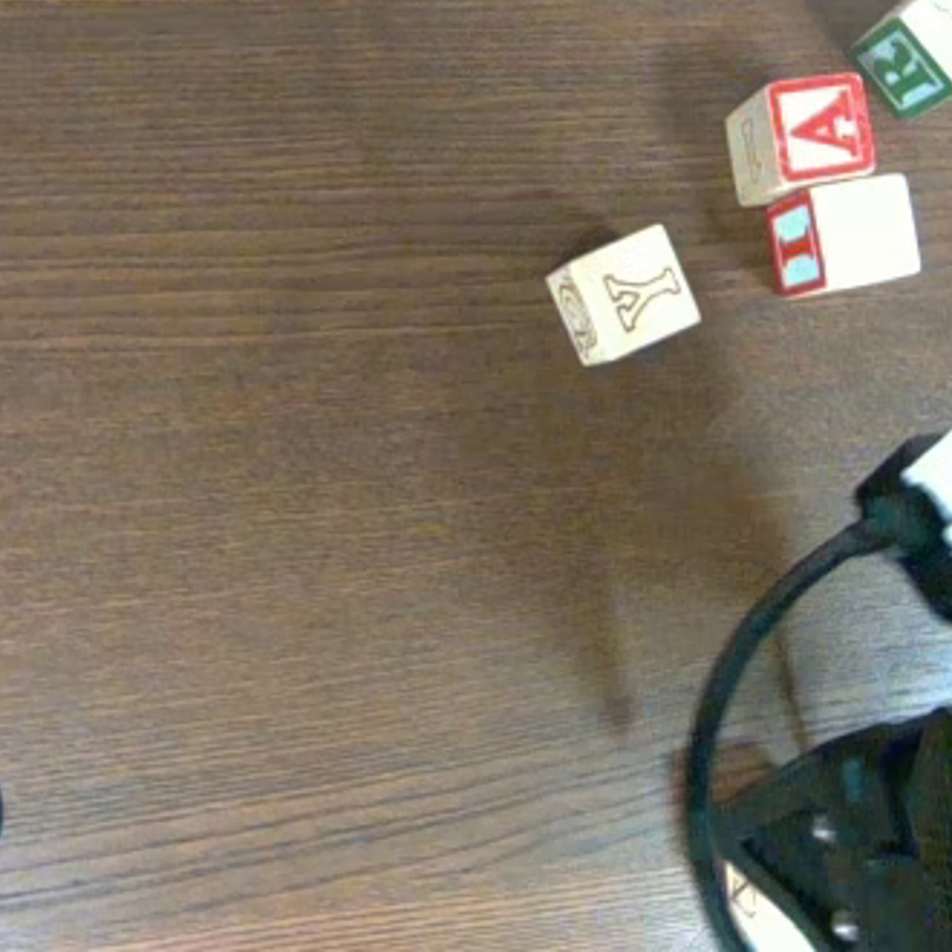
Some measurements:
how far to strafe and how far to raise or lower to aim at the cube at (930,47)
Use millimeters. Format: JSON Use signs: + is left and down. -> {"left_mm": -140, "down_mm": -54}
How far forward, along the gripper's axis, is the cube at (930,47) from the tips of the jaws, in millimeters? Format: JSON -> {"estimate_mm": 229}
